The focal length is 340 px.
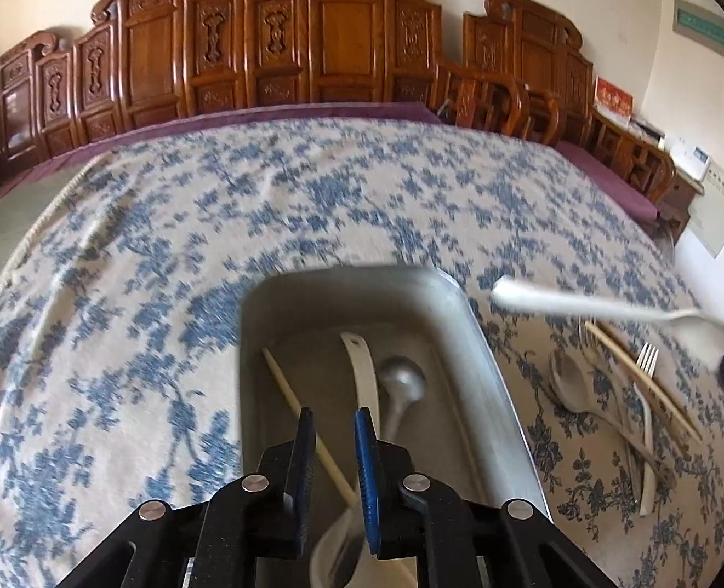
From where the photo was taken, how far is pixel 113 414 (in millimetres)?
161

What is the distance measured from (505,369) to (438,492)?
16.8cm

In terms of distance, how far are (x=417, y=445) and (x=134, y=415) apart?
6.84 inches

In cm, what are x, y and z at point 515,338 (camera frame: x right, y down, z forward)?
(11.8, 3.1, 23.9)

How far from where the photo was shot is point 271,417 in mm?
176

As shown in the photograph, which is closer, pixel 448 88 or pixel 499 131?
pixel 499 131

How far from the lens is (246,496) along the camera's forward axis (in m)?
0.067

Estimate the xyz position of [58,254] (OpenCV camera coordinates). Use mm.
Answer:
(-336, -59, 263)

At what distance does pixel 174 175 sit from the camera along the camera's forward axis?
0.382m

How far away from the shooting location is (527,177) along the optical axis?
0.480 meters

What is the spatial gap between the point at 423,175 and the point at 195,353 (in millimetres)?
345

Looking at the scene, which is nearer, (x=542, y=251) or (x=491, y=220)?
(x=542, y=251)

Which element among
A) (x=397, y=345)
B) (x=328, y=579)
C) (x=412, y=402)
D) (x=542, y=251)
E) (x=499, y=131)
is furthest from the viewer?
(x=499, y=131)

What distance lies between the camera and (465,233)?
1.080 feet

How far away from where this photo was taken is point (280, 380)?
188mm

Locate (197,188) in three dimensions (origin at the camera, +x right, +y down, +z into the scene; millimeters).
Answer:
(-193, -133, 356)

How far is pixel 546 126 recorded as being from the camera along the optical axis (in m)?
0.726

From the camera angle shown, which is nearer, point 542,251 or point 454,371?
point 454,371

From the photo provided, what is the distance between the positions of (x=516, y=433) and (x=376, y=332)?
115 mm

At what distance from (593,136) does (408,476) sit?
1756 mm

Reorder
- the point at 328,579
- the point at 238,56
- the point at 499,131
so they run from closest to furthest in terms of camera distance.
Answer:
the point at 328,579 < the point at 499,131 < the point at 238,56

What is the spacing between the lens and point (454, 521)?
0.060 meters

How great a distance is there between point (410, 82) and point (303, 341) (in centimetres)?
121.4
